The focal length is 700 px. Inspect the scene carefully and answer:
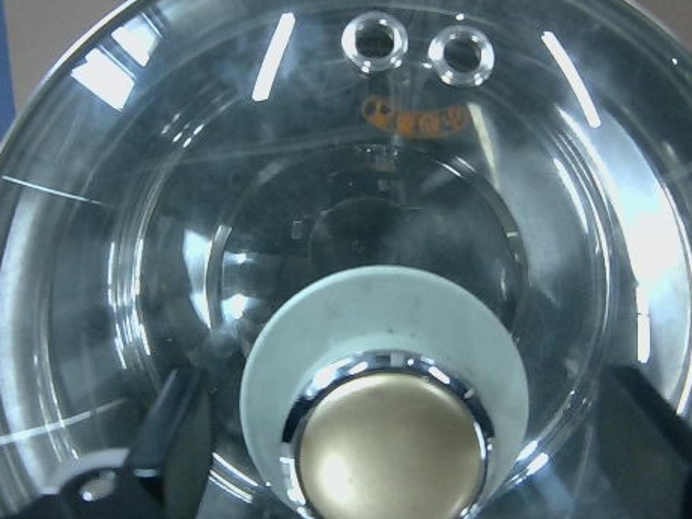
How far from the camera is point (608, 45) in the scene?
0.587 ft

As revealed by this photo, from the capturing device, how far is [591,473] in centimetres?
20.9

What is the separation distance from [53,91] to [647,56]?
15.6 cm

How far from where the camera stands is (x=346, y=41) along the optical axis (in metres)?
0.19

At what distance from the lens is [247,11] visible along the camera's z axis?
18.6 centimetres

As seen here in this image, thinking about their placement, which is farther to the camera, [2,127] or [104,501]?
[2,127]

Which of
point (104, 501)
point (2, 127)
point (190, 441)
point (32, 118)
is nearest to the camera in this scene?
point (104, 501)

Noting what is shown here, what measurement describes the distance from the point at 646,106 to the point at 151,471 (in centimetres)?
15.1

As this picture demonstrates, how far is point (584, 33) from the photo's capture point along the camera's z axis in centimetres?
18.2

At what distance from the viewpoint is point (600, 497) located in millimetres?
209

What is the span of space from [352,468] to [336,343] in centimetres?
2.6

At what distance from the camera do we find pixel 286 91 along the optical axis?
0.643 ft

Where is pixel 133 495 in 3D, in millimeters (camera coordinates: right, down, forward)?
(-31, 34, 103)

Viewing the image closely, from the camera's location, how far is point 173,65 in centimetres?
19.2

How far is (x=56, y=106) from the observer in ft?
0.62

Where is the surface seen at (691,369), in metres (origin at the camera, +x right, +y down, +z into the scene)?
(0.100, 0.032, 0.204)

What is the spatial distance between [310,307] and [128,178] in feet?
0.26

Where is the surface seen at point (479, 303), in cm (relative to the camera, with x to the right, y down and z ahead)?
(3.0, 1.0, 16.1)

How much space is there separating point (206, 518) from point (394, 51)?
0.15 metres

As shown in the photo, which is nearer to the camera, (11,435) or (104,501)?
(104,501)

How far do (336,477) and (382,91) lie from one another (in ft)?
0.34

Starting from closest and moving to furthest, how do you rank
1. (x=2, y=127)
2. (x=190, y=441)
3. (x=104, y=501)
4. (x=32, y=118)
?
(x=104, y=501) < (x=190, y=441) < (x=32, y=118) < (x=2, y=127)

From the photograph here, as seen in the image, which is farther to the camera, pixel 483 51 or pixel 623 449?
pixel 483 51
